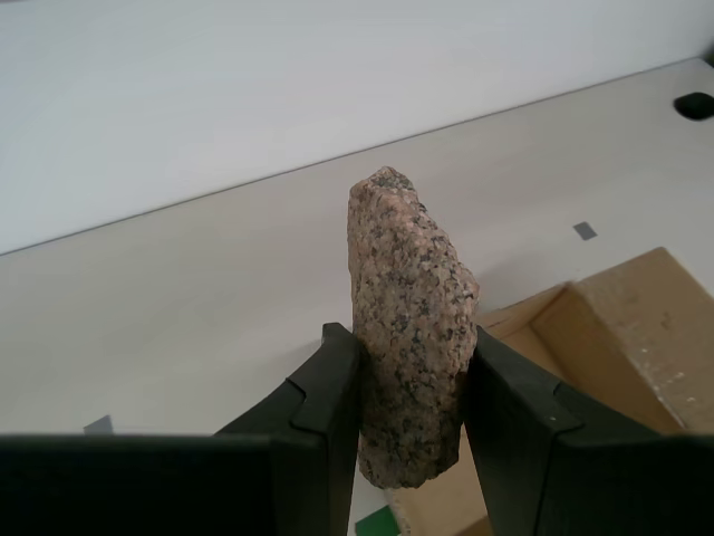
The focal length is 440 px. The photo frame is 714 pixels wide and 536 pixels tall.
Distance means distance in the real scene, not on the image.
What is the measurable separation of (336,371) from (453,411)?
0.027m

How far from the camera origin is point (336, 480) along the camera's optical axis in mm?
66

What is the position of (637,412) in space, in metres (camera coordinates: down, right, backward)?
(0.118, 0.222, -0.361)

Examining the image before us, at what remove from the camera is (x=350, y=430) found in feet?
0.260

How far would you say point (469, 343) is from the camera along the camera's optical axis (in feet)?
0.280

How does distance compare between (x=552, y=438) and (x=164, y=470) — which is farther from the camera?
(x=552, y=438)

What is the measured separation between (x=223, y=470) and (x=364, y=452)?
0.227 ft

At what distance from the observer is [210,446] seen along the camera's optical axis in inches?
1.35

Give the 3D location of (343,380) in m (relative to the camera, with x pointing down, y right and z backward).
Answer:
(0.018, -0.005, -0.074)

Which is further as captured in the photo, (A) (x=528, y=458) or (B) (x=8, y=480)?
(A) (x=528, y=458)

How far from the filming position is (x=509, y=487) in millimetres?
72

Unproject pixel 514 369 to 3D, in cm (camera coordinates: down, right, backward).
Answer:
(1.8, 2.6, -7.9)

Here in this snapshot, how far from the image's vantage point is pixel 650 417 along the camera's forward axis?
0.349 metres

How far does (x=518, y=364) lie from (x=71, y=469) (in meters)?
0.069

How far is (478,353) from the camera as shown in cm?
8.7

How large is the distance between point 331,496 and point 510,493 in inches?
1.18

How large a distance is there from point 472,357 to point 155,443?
0.065 metres

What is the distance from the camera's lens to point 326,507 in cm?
6.0

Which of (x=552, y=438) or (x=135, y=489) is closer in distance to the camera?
(x=135, y=489)

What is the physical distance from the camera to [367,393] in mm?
95
